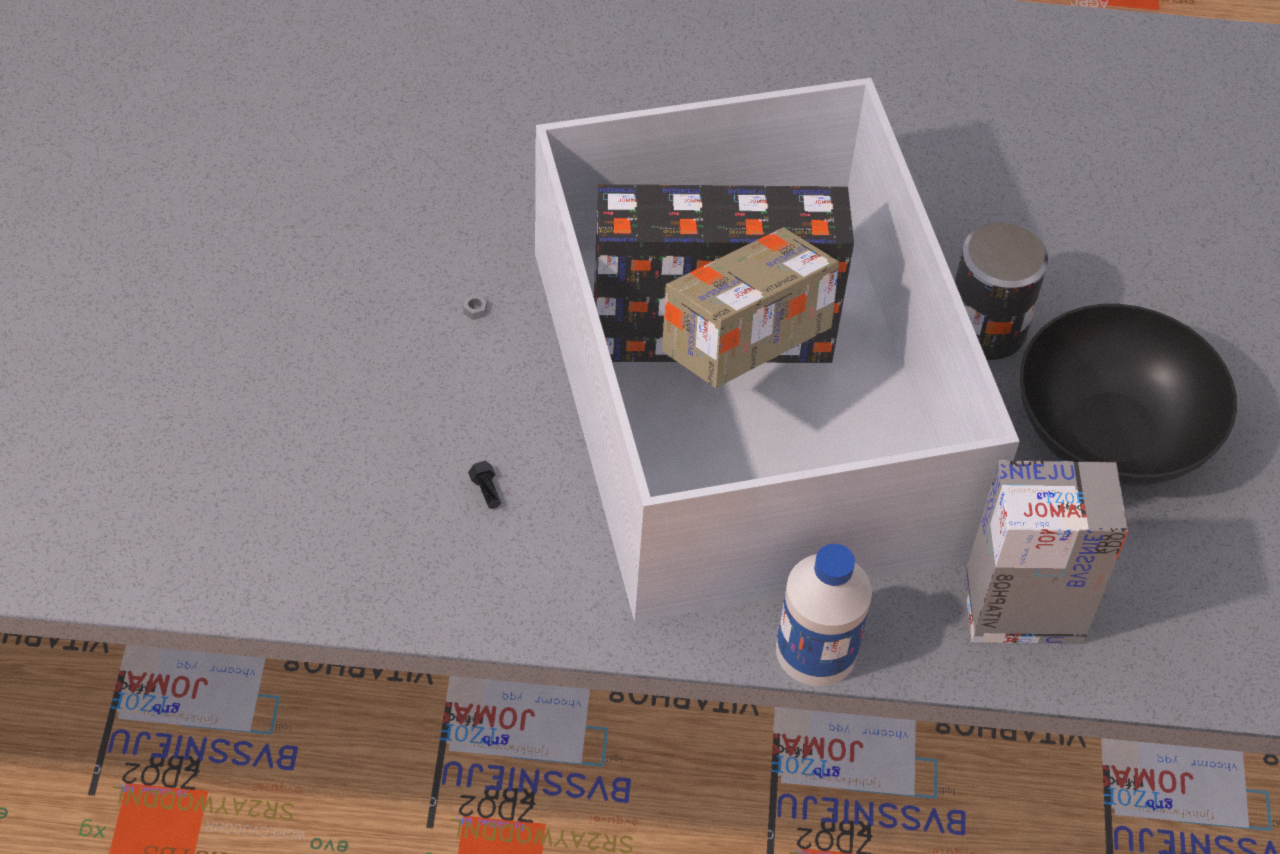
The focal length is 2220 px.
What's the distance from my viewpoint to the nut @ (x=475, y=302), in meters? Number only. 2.00
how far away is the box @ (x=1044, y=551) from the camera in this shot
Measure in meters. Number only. 1.70
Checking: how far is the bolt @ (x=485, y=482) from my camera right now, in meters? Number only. 1.87
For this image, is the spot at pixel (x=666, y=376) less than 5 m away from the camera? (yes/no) yes
